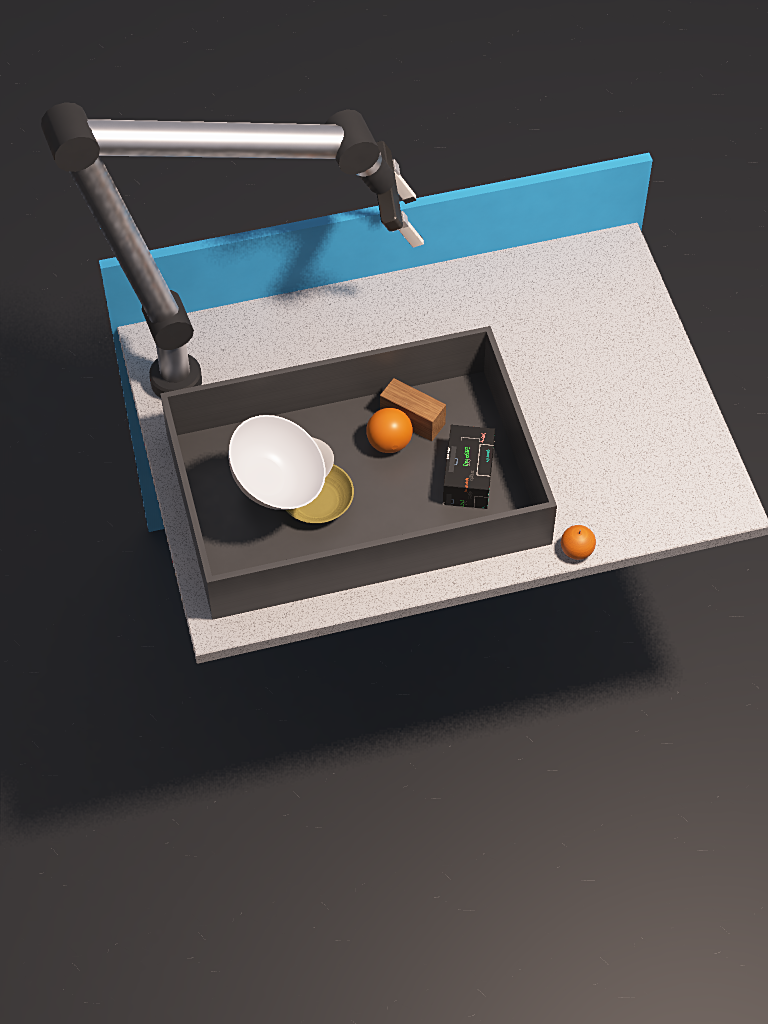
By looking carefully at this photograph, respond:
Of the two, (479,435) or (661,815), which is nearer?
(479,435)

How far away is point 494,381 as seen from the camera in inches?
140.98

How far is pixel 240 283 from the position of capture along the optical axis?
3.71m

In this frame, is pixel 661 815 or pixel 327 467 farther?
pixel 661 815

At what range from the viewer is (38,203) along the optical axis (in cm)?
482.1

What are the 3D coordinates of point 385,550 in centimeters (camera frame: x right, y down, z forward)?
(0.2, 6.4, 332.7)

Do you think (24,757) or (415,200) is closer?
(415,200)

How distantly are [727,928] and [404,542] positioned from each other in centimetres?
107.8

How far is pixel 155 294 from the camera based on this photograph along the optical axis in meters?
3.39

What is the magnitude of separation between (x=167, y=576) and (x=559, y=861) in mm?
1032

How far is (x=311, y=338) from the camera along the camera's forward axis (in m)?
3.70

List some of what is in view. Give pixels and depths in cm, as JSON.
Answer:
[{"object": "bowl", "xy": [276, 462], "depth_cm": 343.3}, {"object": "box", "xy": [468, 466], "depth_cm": 346.4}]

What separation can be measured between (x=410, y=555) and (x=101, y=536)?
1.14 meters

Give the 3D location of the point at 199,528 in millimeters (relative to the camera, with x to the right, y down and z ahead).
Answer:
(-308, 28, 3325)

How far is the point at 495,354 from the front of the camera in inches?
138.90

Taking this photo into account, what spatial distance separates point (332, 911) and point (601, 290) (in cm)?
128.9

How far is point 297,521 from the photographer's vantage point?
11.394 feet

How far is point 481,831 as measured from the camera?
390.9 cm
